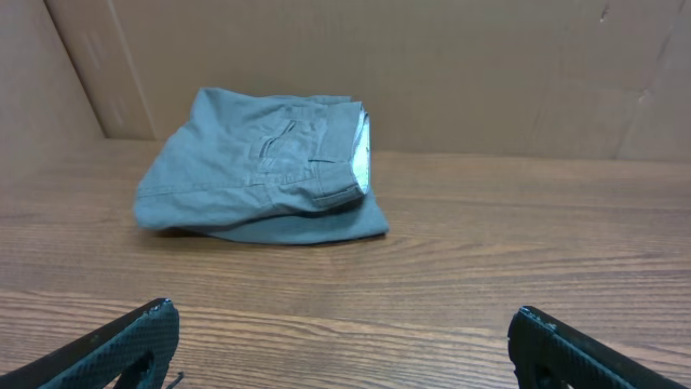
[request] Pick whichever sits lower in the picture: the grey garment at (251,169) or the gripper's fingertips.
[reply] the gripper's fingertips
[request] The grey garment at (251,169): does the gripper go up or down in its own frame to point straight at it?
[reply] down
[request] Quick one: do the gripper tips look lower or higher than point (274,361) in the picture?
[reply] higher
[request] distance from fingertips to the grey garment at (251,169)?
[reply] approximately 31.3 cm
